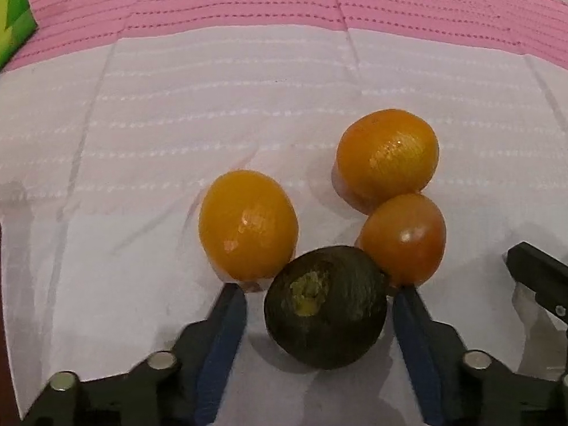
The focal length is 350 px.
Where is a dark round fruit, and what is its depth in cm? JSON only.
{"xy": [325, 306], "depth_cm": 10.0}
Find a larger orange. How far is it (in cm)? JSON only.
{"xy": [387, 158], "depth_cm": 12.3}
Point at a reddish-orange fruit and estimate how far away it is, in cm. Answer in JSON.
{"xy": [402, 237], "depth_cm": 11.2}
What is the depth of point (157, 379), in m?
0.068
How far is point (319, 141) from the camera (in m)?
0.161
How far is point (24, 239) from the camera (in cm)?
12.1
